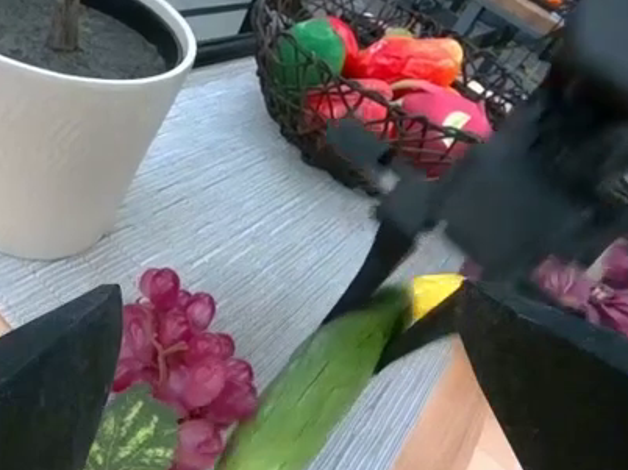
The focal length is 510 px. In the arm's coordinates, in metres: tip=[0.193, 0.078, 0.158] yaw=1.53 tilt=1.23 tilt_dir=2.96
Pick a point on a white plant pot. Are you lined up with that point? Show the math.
White plant pot: pixel (44, 88)
Going straight down, the gripper lands: below the image
Gap right in the image ≈ -0.083 m
Gap up in the image ≈ 0.121 m
Image right, in the arm's axes = (cos(yaw), sin(yaw)) = (cos(1.53), sin(1.53)) = (0.041, 0.999)
Image up, in the arm's axes = (-sin(yaw), cos(yaw)) = (-0.999, 0.041)
Move = gap right × image right + gap up × image up = -0.083 × (0.041, 0.999) + 0.121 × (-0.999, 0.041) = (-0.124, -0.078) m
New position = tip + move = (0.193, 0.078) + (-0.124, -0.078) = (0.069, 0.000) m
Length of the move = √((-0.124)² + (-0.078)²) = 0.146 m
Lined up (within 0.02 m)? 0.146 ≥ 0.02, so no
